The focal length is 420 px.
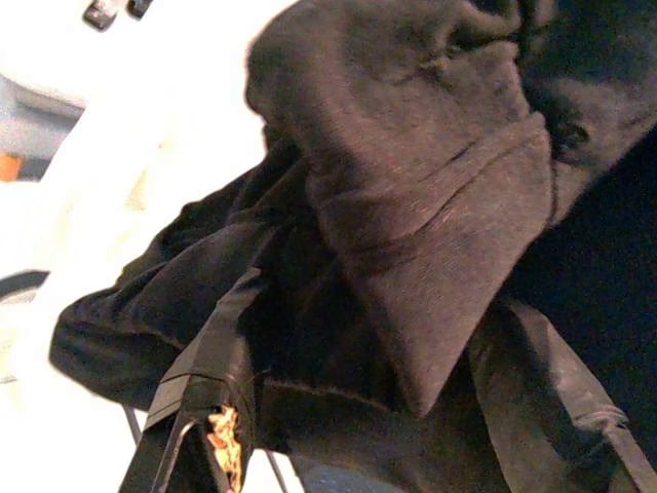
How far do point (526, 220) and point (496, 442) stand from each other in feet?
0.14

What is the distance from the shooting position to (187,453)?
61mm

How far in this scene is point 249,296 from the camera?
0.303 feet

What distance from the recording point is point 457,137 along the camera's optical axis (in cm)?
7.8

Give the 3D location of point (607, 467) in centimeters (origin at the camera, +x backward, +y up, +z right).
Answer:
(-6.0, -3.2, 4.0)

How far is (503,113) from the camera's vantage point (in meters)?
0.08

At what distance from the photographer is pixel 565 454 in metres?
0.07

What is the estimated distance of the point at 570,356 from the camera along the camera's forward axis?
73 millimetres

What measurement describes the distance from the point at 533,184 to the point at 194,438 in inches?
2.94

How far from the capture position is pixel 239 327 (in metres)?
0.08

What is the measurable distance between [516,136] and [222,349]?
69 millimetres

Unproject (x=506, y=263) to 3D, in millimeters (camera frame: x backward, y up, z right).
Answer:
(-79, -4, 34)

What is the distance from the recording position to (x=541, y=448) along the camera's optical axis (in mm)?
69

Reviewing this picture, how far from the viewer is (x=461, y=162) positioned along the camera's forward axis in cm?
7.7

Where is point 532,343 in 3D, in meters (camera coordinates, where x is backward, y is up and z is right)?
(-0.074, -0.018, 0.036)

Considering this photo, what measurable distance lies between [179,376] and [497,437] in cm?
5.9

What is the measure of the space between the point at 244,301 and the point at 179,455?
0.114ft
